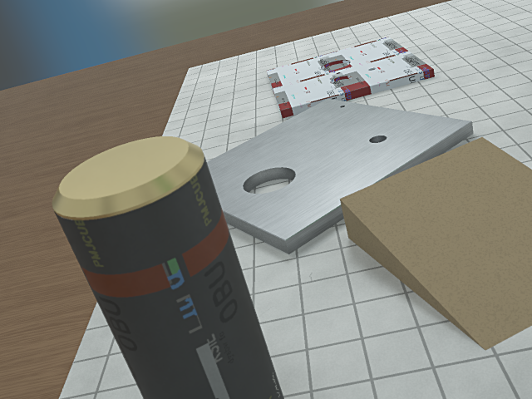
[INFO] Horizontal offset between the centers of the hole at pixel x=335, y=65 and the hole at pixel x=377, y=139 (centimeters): 23.9
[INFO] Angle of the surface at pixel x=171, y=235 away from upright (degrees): 0
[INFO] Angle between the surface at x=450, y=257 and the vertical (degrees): 77
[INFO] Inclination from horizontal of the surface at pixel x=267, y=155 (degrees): 0
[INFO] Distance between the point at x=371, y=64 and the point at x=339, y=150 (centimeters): 21.9
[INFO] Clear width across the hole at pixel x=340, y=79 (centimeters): 2.4
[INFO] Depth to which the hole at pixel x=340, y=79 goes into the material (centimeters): 0.4
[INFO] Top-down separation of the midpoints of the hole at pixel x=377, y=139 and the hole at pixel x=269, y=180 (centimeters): 9.3
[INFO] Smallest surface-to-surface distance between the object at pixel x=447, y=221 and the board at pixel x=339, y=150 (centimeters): 2.0
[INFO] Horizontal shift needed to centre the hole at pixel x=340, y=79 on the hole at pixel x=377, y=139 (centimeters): 18.0
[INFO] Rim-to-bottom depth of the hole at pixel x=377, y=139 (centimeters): 0.6
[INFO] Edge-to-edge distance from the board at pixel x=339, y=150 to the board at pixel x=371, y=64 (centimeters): 0.9
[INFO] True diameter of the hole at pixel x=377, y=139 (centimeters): 1.4
